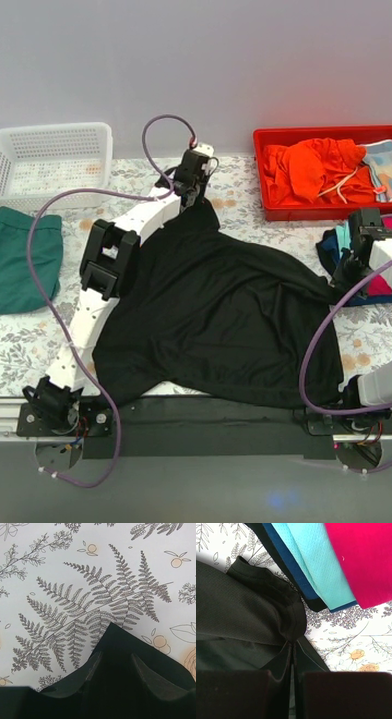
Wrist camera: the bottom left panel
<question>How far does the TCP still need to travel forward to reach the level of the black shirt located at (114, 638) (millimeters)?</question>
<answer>14</answer>
